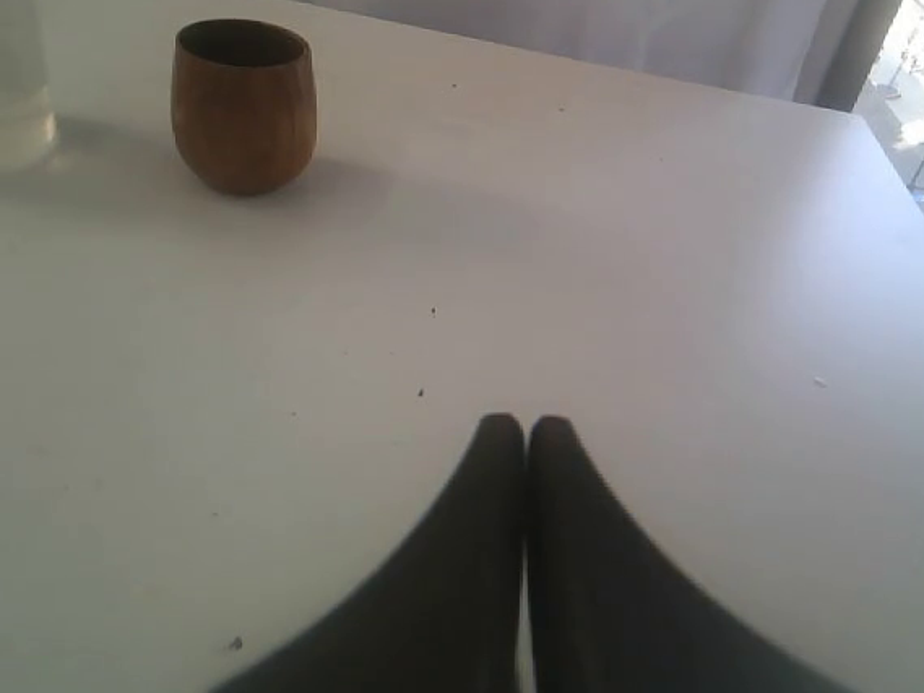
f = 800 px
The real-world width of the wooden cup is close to 75 mm.
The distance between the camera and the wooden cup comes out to 406 mm.
